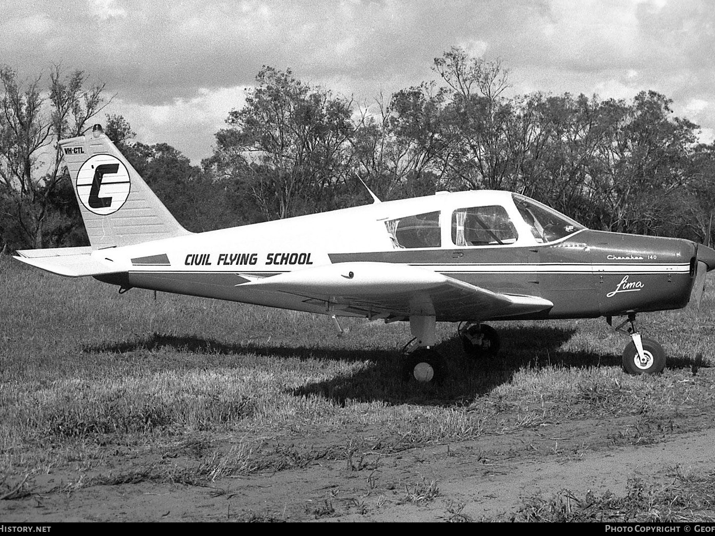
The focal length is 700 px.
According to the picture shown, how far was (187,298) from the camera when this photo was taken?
15.3 meters

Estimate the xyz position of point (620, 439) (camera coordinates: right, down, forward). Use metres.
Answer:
(2.20, 1.43, 5.79)

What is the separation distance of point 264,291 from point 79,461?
4.11 m

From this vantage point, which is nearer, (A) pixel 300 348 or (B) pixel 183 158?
(A) pixel 300 348

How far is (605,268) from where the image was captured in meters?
7.92

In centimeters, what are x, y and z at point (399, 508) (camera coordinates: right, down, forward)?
(26, 148, 430)

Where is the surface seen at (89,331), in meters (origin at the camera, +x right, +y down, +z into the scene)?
(-4.26, 1.01, 11.16)

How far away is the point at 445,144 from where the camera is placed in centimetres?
4063

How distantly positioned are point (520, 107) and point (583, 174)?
6142 mm

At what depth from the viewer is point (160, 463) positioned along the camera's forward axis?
17.2 feet

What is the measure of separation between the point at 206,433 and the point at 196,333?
17.6ft

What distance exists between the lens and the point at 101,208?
9.88 metres

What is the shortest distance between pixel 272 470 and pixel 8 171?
104 ft

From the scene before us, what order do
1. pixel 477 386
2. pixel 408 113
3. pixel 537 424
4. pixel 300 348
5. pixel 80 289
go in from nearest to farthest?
pixel 537 424, pixel 477 386, pixel 300 348, pixel 80 289, pixel 408 113

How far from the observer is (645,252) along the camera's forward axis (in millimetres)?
7855

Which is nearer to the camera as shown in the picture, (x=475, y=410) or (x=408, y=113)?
(x=475, y=410)

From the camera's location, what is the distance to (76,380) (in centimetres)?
799

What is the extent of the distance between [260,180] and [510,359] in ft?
102

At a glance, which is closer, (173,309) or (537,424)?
(537,424)

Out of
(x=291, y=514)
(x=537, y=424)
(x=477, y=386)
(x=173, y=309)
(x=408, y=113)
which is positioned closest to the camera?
(x=291, y=514)

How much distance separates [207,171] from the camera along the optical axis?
4401cm

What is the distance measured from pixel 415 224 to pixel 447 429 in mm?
2993

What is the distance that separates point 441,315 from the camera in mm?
7990
